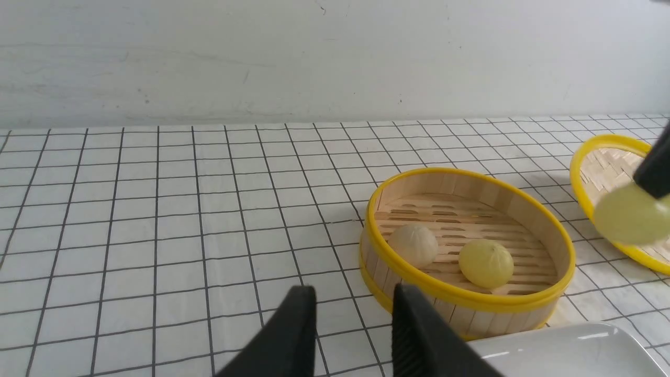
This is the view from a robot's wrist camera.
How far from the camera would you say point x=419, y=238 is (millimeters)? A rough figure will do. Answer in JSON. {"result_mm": 483}
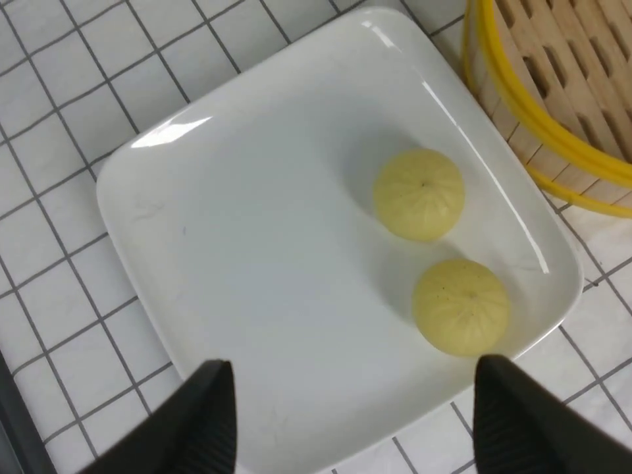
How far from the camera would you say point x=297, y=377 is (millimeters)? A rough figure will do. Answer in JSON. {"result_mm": 368}
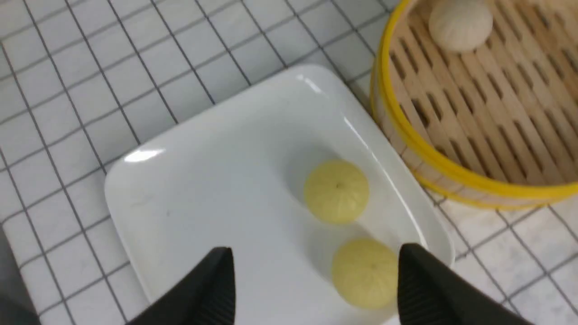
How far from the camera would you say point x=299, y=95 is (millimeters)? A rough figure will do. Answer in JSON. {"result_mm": 395}
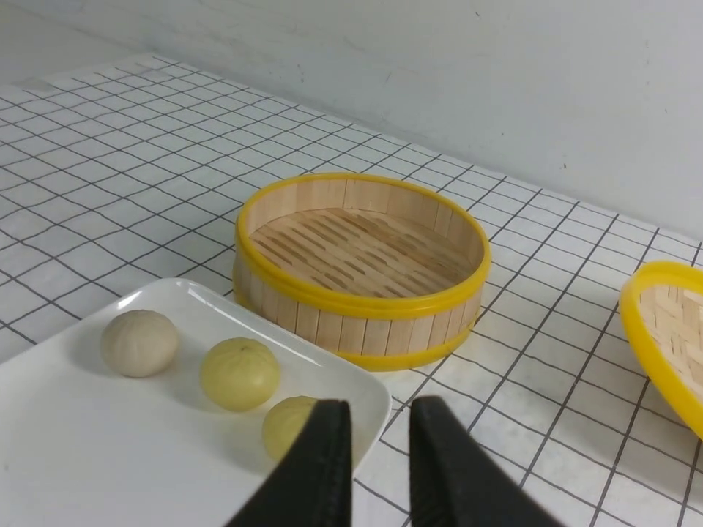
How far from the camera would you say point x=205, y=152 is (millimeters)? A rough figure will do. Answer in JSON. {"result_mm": 845}
